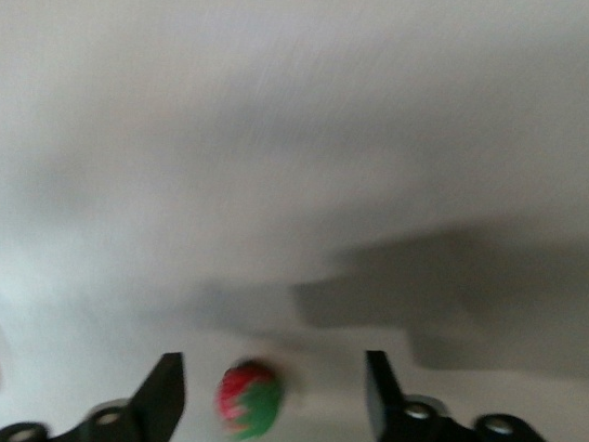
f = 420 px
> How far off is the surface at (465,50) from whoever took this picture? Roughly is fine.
Estimated at 0.11 m.
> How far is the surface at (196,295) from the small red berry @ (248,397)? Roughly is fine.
Around 0.06 m, point to point.
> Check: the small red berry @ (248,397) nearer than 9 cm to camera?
nope
